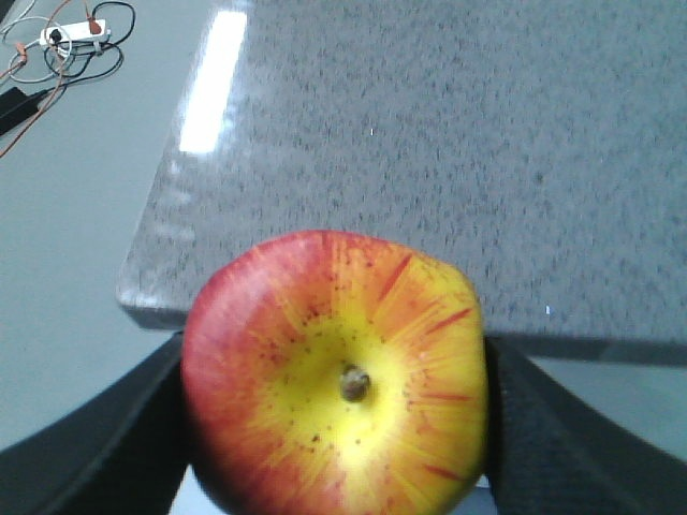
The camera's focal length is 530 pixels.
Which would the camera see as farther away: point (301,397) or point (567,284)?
point (567,284)
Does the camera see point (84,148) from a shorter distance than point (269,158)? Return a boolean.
false
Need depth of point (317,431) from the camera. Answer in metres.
0.095 m
